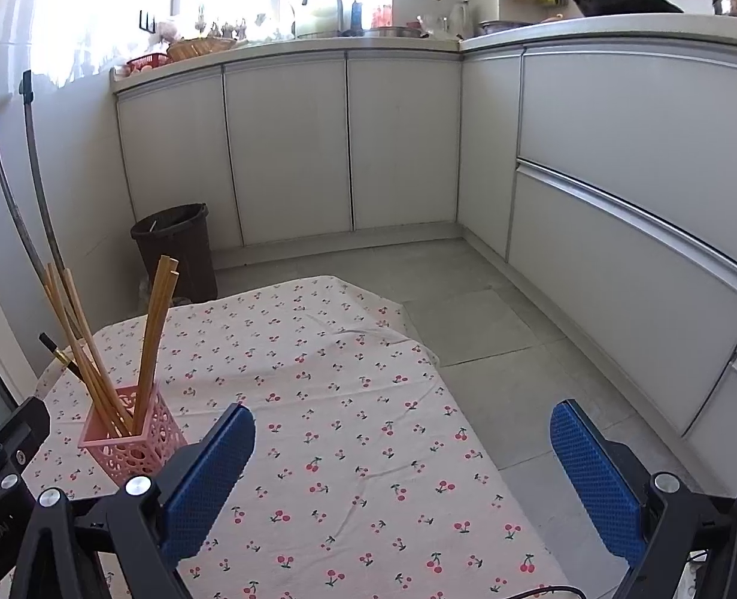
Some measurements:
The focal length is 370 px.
Question: How far away from the viewer does the spot at pixel <694, 466> sit in m?
Answer: About 0.428 metres

Question: What depth does the camera see the spot at pixel <147, 352> at in m?
Answer: About 0.268 metres

Question: Tell me how far into the scene the spot at pixel <184, 140> sits, measured from the camera. I need it in m.
Answer: About 1.035 metres

Question: What's the depth to the spot at pixel <353, 84> in m?
Answer: About 1.059 metres

Question: From the camera, how far is the spot at pixel <572, 292> in m?
Answer: About 0.772 metres

Question: What is the Euclidean distance between the spot at pixel <572, 292> and the spot at pixel <147, 352> in m?
Answer: About 0.834 metres

Question: How far back from the spot at pixel <609, 447> is the spot at pixel <245, 5> along the optical axis in m?
Answer: About 1.195 metres

